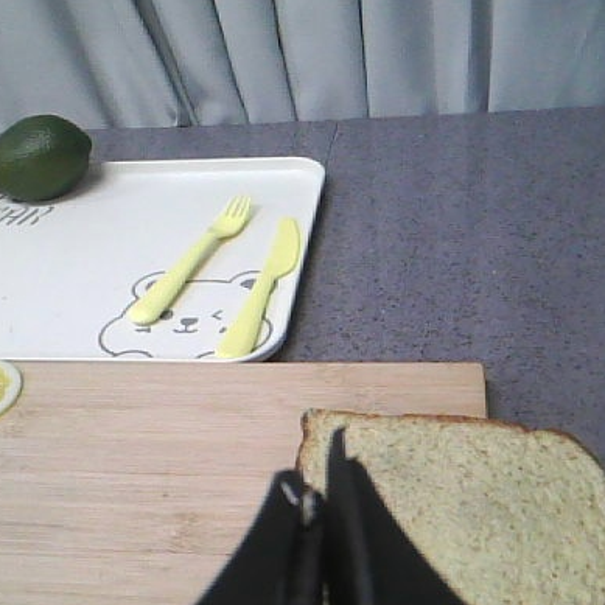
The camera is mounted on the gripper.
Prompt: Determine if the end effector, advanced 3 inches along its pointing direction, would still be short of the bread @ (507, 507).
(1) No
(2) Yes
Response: (2)

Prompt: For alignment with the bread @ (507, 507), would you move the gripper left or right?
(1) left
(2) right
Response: (2)

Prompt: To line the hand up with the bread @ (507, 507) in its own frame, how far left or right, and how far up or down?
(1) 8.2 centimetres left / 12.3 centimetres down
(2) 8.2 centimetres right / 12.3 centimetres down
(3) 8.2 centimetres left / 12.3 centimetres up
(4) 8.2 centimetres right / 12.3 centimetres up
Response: (2)

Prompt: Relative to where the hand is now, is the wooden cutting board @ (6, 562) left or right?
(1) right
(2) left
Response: (2)

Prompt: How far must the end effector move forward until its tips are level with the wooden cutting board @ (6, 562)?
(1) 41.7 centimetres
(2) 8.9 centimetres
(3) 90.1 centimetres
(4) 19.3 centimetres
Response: (4)

